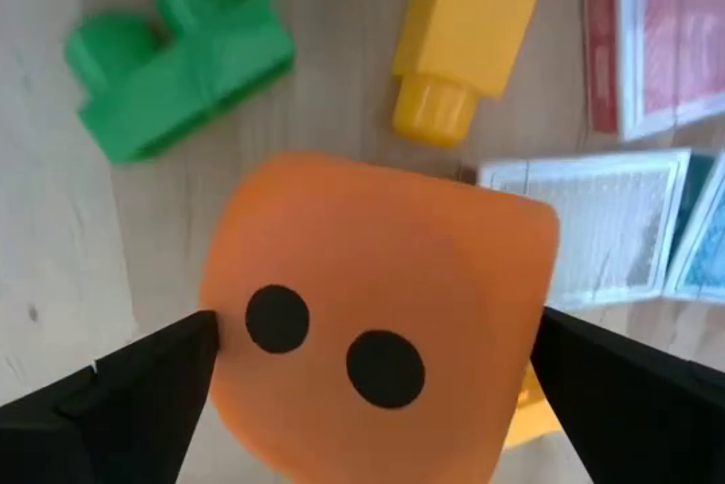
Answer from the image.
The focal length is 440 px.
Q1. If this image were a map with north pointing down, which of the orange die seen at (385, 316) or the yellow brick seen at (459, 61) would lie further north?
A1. The orange die.

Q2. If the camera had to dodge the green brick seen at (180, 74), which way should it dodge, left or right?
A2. Right.

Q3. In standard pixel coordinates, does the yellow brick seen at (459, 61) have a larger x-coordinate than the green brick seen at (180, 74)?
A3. Yes.

